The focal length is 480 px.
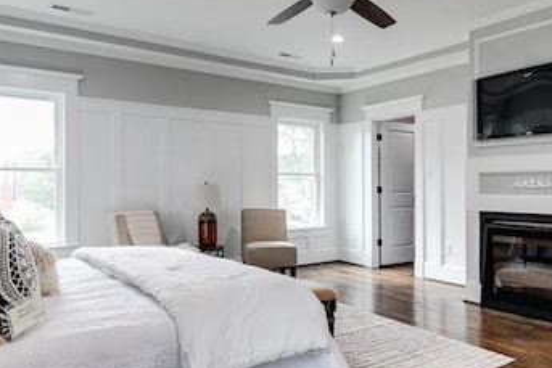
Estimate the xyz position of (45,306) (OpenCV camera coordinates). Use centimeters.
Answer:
(-99, 53, 221)

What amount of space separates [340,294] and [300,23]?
2856 millimetres

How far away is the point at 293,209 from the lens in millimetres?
6964

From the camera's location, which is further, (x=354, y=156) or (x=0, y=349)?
(x=354, y=156)

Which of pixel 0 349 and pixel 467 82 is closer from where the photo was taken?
pixel 0 349

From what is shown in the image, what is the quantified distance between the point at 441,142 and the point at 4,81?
15.4 ft

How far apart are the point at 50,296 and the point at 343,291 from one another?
3.50m

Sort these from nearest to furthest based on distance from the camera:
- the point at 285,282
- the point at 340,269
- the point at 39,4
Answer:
the point at 285,282, the point at 39,4, the point at 340,269

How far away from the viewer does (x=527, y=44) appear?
4.06m

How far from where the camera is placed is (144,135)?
5547 mm

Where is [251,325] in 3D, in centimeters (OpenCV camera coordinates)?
(-9, 60, 208)

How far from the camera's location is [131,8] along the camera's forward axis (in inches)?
174

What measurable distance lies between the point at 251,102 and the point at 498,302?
12.6 feet

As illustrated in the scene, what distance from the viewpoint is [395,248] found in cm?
691

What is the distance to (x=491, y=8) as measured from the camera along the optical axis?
4.11 metres

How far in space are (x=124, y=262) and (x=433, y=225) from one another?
4.09 meters

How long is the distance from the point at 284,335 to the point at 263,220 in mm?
3878

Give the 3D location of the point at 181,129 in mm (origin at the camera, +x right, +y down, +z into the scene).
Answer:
(-1105, -661, 5811)

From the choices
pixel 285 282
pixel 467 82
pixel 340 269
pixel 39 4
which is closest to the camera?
pixel 285 282

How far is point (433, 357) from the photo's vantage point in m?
3.25

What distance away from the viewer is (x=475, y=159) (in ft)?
14.9

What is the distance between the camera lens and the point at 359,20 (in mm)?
4524

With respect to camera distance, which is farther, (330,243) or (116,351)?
(330,243)
